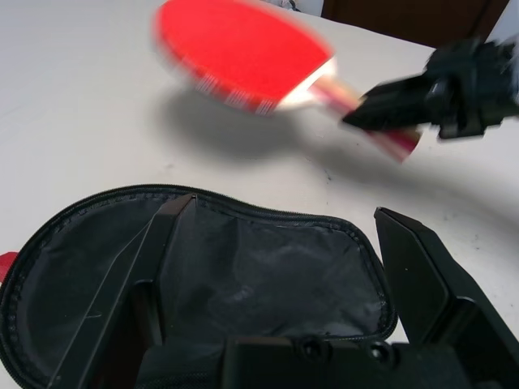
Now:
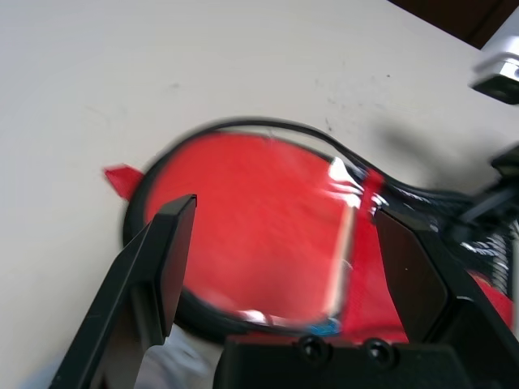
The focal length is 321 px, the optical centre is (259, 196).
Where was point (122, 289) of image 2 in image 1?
on the gripper
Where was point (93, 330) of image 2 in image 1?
on the gripper
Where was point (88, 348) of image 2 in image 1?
on the gripper
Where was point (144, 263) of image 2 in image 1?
on the gripper
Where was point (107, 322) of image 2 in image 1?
on the gripper
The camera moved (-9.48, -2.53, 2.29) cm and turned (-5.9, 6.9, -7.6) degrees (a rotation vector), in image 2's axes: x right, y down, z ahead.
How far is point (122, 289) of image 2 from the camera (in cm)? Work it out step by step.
Same point in image 1: it moves with the camera, so can't triangulate
Estimated depth ≈ 7.4 cm
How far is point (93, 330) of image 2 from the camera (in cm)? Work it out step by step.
Same point in image 1: it moves with the camera, so can't triangulate
Estimated depth ≈ 6.4 cm
